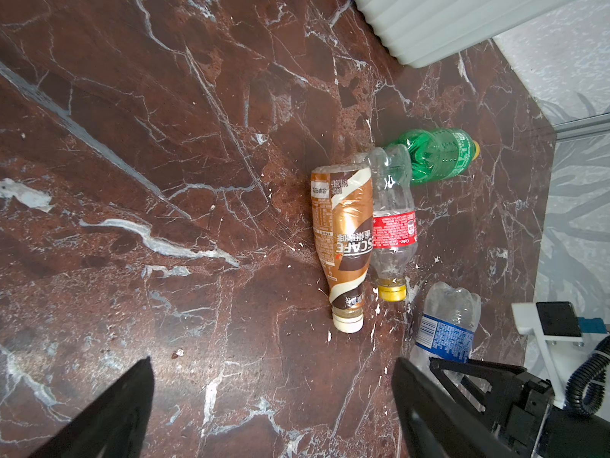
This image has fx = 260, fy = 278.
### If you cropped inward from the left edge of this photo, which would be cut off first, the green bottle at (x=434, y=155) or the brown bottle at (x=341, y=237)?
the brown bottle

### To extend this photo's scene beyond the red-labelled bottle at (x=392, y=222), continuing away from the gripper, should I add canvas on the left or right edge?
right

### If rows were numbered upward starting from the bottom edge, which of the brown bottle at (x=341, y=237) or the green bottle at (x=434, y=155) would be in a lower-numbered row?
the brown bottle

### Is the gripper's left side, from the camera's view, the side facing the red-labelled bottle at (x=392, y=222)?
no

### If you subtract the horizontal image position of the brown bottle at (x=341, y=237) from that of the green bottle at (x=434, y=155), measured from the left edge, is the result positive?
yes

